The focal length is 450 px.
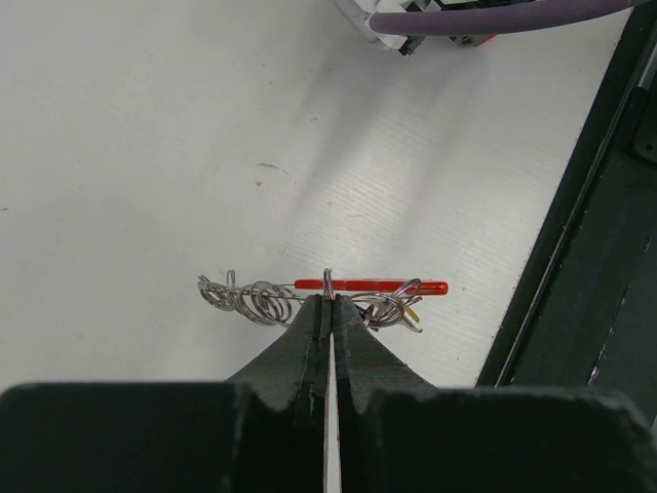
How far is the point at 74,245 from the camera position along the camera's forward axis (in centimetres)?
35.9

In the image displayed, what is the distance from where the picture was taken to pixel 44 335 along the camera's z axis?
1.159 ft

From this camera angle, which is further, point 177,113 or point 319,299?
point 177,113

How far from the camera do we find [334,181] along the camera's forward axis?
37.1cm

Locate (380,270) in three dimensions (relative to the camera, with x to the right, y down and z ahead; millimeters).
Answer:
(43, 20, 368)

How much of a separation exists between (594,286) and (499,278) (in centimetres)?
8.6

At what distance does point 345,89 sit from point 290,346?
32.1 centimetres

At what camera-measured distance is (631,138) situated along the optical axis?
0.385 metres

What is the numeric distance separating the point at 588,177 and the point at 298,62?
10.73 inches

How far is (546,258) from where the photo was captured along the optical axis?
0.380 m

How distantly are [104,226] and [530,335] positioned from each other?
0.363 metres

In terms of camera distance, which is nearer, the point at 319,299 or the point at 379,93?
the point at 319,299

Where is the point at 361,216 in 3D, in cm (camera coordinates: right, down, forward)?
(2.8, -2.5, 37.0)

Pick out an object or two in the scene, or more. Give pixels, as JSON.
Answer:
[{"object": "metal clips", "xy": [250, 300]}, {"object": "keyring", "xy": [387, 310]}]

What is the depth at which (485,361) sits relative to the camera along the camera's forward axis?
1.203 feet

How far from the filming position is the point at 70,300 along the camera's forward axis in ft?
1.167

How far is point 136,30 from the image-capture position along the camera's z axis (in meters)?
0.373

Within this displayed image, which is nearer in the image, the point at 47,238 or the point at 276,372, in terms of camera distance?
the point at 276,372
